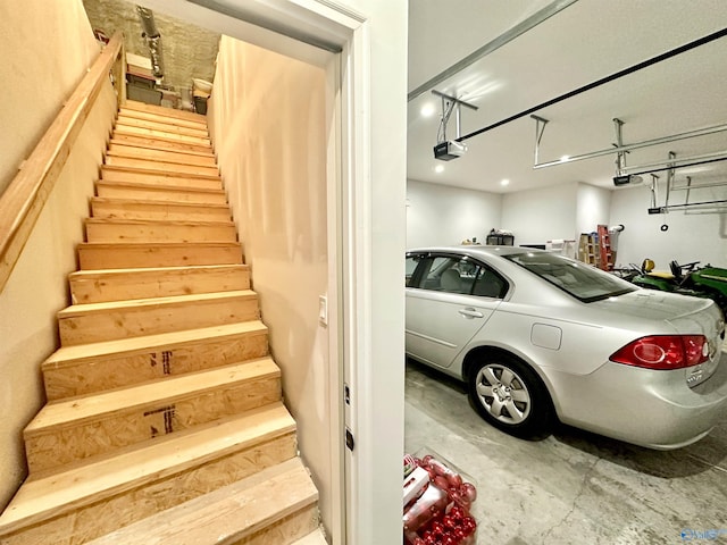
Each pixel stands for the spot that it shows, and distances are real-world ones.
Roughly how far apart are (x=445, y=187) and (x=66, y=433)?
737 centimetres

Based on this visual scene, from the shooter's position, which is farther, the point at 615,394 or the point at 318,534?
the point at 615,394

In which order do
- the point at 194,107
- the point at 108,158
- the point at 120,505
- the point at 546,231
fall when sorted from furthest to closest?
the point at 546,231
the point at 194,107
the point at 108,158
the point at 120,505

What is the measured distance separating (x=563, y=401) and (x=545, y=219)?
22.5 feet

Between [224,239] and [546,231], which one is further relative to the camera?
[546,231]

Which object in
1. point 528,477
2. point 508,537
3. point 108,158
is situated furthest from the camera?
point 108,158

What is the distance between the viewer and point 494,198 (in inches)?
318

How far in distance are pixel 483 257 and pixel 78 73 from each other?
3.38 meters

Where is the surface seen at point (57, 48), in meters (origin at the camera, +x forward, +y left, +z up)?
(1.71, 1.84, 1.35)

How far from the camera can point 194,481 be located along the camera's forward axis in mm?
1218

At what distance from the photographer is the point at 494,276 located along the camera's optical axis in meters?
2.18

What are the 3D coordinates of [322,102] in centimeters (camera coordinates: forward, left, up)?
(105, 15, 63)

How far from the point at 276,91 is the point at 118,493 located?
6.44 feet

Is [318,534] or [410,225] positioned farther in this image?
[410,225]

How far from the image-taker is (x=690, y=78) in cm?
262

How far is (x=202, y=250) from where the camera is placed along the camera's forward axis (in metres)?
2.29

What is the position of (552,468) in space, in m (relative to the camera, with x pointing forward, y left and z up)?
(1.70, -1.13, -1.17)

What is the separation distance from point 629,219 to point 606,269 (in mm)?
1498

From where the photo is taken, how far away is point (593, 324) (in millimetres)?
1607

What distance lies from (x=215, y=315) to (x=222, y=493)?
3.27 ft

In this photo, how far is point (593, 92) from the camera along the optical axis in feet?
9.41

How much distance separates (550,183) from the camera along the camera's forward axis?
6.87 metres

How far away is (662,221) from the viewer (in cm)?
696
